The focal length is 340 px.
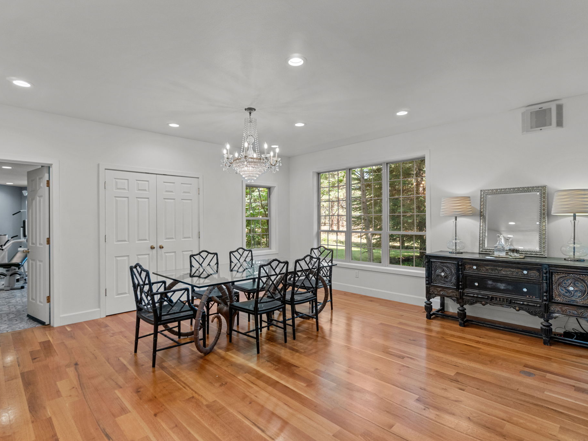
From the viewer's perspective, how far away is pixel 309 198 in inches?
265

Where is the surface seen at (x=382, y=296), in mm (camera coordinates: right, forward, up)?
(1456, 5584, -1256)

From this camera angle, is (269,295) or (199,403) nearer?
(199,403)

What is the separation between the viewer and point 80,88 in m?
3.37

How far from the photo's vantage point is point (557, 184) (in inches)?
155

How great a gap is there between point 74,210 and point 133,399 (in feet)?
9.57

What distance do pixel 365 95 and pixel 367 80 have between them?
39cm

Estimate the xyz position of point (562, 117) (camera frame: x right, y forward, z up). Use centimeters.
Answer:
(304, 388, 117)

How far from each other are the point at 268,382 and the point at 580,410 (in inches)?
87.6

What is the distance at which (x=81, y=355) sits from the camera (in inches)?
128

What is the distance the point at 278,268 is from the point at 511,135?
3.61 meters

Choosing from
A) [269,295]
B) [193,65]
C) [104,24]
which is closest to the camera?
[104,24]

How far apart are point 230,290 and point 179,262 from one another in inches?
80.5

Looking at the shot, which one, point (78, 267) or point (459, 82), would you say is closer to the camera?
point (459, 82)

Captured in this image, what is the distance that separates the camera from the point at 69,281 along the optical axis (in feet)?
14.0

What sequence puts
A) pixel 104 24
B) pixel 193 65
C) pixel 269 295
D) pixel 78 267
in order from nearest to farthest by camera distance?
1. pixel 104 24
2. pixel 193 65
3. pixel 269 295
4. pixel 78 267

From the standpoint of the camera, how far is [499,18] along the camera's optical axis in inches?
90.6

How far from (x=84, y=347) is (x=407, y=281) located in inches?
172

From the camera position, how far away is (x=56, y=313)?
4.14 m

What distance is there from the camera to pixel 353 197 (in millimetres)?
6197

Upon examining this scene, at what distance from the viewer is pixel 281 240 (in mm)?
6934

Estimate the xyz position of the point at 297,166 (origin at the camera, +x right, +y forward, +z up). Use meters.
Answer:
(0.06, 6.95, 1.11)

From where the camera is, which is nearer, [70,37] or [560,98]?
[70,37]
